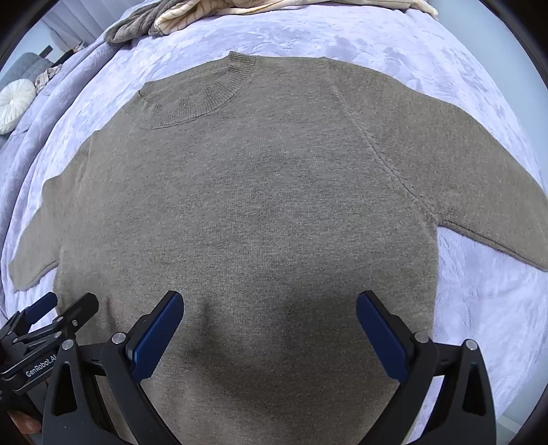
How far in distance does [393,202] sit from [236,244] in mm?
125

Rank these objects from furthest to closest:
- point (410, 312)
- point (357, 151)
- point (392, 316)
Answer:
point (357, 151) > point (410, 312) > point (392, 316)

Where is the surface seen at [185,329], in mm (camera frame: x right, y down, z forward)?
(-70, 79, 146)

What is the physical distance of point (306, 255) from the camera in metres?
0.146

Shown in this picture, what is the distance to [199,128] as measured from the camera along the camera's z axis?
0.608ft

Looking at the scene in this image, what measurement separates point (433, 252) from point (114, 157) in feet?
1.139

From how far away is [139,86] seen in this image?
0.236 m

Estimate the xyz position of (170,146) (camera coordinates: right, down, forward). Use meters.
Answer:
(-0.103, -0.087, 0.184)

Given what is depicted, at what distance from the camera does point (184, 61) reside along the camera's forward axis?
226mm

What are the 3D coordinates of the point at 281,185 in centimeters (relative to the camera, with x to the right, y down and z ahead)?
(0.8, -3.6, 16.0)

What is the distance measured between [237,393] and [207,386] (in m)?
0.026

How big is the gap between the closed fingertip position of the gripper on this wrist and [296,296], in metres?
0.022

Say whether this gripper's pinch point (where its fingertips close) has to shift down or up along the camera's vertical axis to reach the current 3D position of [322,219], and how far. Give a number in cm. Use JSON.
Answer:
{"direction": "up", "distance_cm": 4.5}

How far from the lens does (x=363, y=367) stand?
0.390 feet

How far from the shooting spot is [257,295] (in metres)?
0.146

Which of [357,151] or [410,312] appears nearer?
[410,312]

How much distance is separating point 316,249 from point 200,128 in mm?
161

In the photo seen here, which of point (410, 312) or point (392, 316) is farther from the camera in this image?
point (410, 312)

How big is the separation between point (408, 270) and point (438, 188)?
76 mm

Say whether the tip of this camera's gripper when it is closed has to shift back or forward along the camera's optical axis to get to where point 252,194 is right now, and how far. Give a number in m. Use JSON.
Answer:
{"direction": "forward", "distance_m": 0.033}

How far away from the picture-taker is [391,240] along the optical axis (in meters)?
0.136

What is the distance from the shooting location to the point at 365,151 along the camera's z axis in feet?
0.521

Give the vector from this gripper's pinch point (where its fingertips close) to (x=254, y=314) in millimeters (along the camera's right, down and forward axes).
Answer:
(-14, 23, 14)

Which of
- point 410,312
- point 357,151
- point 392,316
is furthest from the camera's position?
point 357,151

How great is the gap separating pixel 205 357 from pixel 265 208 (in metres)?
0.127

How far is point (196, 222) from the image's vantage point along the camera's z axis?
0.535 ft
